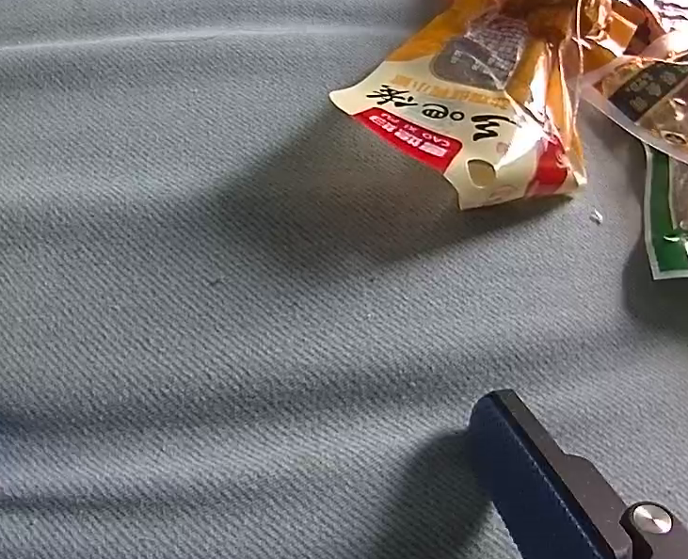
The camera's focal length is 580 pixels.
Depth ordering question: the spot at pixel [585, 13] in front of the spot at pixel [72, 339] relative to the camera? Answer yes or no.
No.
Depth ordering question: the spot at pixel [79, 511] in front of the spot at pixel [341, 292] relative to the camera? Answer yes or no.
Yes.
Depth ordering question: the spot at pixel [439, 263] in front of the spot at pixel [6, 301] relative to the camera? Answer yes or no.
No.
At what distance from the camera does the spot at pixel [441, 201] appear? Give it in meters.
Around 0.136m.
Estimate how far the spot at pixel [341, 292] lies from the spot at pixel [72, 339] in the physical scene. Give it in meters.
Around 0.054m.
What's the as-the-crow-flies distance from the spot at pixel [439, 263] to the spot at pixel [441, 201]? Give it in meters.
Around 0.018m.
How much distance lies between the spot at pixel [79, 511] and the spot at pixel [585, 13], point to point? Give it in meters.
Around 0.185m.
